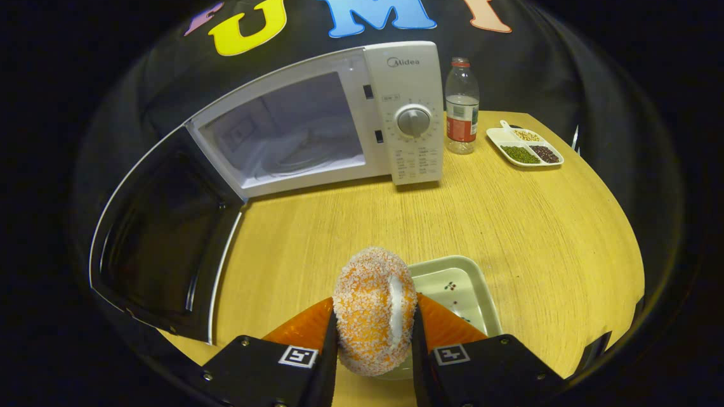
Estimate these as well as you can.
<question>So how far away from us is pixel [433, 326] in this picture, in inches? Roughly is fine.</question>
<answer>About 3 in.</answer>
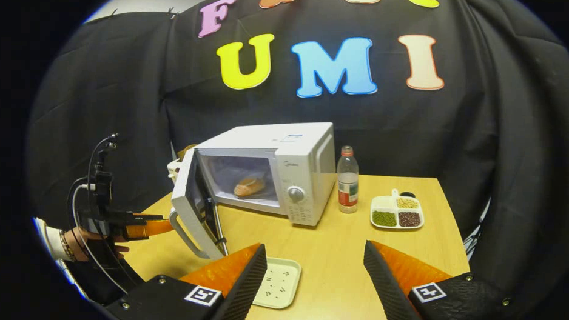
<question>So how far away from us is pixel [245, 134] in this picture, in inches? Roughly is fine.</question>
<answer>About 27 in.</answer>
